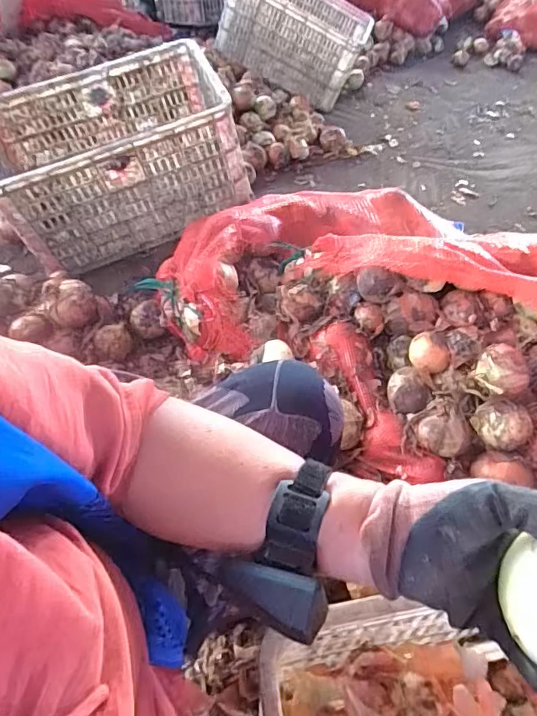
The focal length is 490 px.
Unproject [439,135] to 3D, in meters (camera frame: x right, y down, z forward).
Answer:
(0.625, -0.813, 1.697)

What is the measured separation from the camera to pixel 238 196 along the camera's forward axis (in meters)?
1.142

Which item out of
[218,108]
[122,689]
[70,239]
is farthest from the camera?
[70,239]

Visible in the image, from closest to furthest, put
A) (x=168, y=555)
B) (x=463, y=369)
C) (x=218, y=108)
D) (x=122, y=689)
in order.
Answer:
1. (x=122, y=689)
2. (x=168, y=555)
3. (x=463, y=369)
4. (x=218, y=108)

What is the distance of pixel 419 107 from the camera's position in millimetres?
1826

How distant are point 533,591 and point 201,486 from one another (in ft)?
0.723

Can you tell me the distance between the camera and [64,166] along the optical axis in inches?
37.64

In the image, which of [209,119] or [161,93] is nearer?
[209,119]

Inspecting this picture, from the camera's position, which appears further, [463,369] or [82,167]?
[82,167]

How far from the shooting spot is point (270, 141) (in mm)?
1491

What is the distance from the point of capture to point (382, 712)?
523 millimetres

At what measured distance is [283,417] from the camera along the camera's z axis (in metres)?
0.418

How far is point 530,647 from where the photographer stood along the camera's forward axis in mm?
286

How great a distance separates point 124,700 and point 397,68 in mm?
2303

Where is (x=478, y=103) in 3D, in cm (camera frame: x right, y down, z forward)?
(85.0, -103.4, 186.2)

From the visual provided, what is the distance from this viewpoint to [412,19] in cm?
201.2

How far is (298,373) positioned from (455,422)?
40.8 centimetres

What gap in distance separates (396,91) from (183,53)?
1.095 metres

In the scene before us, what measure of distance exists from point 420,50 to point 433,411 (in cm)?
197.9

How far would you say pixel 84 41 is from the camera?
1534mm

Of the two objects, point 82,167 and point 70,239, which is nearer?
point 82,167

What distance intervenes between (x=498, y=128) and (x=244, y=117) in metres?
0.984

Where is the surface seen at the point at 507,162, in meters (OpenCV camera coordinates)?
(0.834, -0.685, 1.608)
